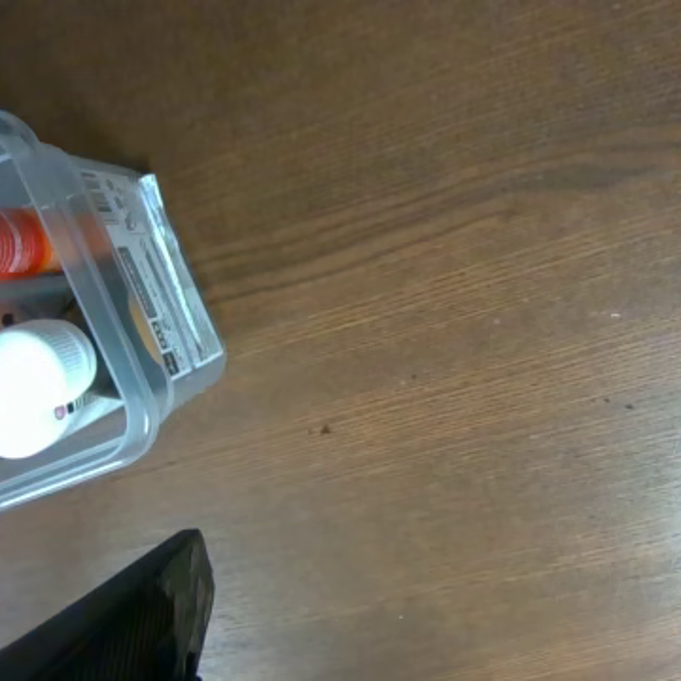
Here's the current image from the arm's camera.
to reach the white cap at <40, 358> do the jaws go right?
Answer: no
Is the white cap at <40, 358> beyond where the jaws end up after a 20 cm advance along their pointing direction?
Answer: no
